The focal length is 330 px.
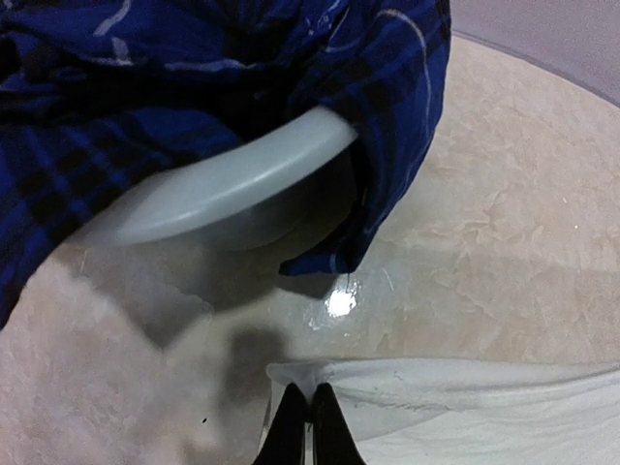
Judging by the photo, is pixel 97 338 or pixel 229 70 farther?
pixel 97 338

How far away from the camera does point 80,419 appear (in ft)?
0.581

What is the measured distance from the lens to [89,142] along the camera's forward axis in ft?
0.215

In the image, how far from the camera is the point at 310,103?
80 mm

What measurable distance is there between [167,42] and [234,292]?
16.4 centimetres

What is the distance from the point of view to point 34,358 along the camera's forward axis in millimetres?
188

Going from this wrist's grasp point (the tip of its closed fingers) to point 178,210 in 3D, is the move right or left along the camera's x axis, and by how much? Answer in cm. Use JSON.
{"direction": "left", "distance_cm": 2.9}

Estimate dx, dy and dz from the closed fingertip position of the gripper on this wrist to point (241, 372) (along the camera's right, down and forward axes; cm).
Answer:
(-4.2, 4.0, 10.1)

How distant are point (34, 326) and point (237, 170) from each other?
259mm

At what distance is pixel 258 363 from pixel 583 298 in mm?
267

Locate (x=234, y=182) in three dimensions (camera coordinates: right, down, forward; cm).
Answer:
(-1.6, -1.0, 7.1)

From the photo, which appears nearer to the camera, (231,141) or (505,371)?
(231,141)

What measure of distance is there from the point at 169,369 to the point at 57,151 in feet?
0.578

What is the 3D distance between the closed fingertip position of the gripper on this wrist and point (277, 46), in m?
0.113

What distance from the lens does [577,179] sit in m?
0.241

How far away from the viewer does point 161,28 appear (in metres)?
0.074

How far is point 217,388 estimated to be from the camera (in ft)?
0.624

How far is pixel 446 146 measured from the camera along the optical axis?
0.246m

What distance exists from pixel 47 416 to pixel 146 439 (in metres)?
0.095

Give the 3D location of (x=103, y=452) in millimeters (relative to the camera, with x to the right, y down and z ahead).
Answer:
(-150, 166, 170)

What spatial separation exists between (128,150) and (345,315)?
171 mm

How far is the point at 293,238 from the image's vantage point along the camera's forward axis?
0.221m

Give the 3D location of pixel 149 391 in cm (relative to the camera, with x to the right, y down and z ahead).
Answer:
(-10.7, 11.2, 18.7)

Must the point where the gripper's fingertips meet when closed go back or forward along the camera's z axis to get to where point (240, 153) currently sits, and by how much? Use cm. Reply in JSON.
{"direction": "back", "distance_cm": 2.0}

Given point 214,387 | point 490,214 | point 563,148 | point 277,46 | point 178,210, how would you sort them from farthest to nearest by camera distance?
point 563,148 → point 490,214 → point 214,387 → point 277,46 → point 178,210

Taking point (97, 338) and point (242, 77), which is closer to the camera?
point (242, 77)

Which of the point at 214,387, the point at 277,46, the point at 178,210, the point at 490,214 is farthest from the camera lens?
the point at 490,214
